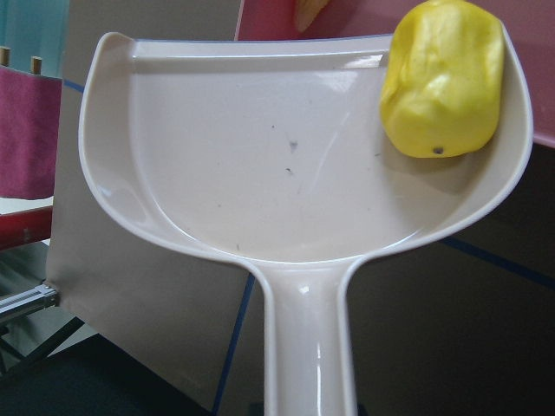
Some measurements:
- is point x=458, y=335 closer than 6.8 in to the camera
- no
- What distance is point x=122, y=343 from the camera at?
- roughly 26.8 in
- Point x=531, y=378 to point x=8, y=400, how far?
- roughly 29.2 in
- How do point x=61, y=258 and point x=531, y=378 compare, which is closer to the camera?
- point x=531, y=378
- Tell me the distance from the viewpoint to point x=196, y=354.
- roughly 23.7 in
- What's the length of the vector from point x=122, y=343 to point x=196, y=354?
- roughly 6.3 in
